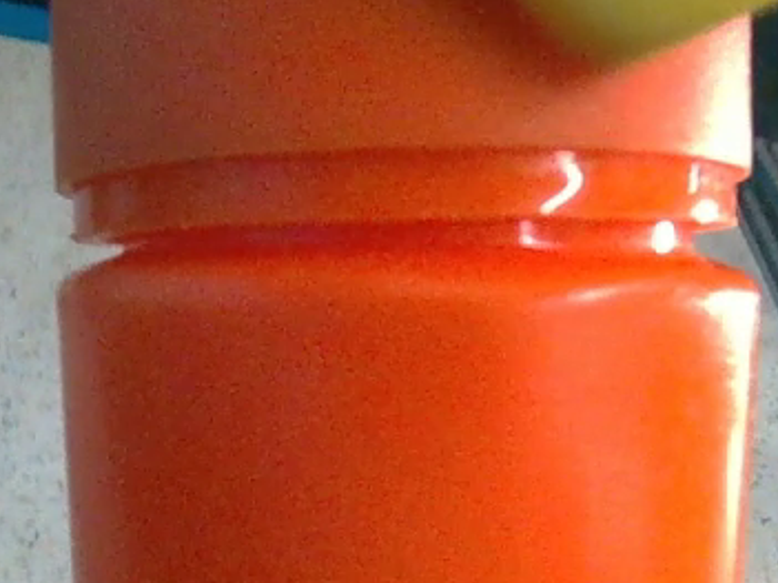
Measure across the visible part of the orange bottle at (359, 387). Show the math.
True span ≈ 4.6 cm
Endpoints: (67, 395), (749, 377)
Span in the image = sqrt((749 - 67)^2 + (395 - 377)^2) = 682 px
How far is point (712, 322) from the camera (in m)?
0.05
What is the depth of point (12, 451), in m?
0.33
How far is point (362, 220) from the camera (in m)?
0.05
